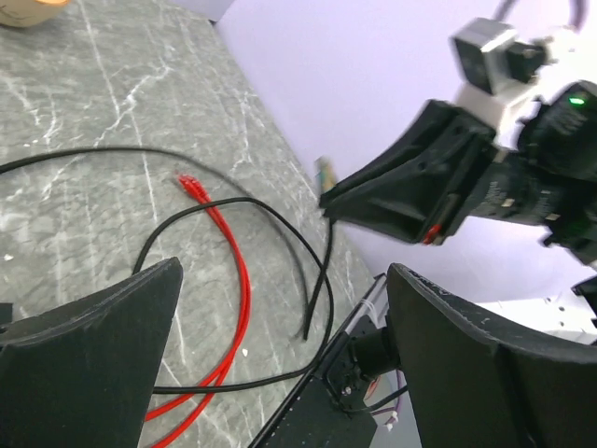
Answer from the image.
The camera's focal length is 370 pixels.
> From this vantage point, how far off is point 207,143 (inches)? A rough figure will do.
about 23 inches
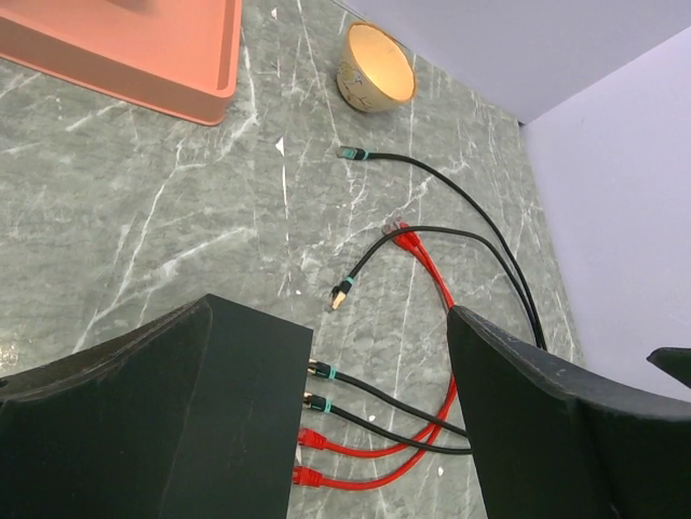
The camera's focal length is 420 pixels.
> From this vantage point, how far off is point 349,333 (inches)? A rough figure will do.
about 17 inches
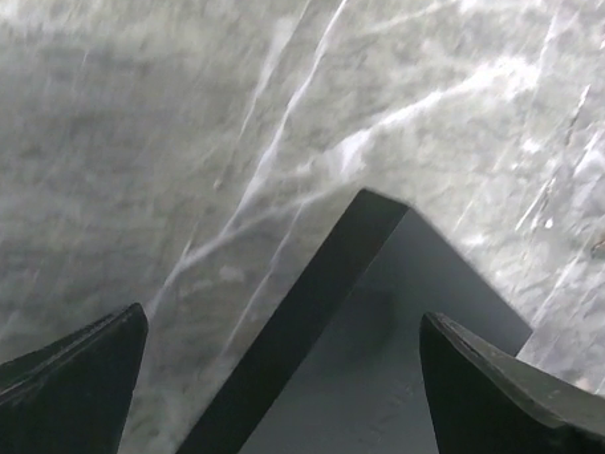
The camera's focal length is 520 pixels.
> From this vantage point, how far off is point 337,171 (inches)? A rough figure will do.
about 7 inches
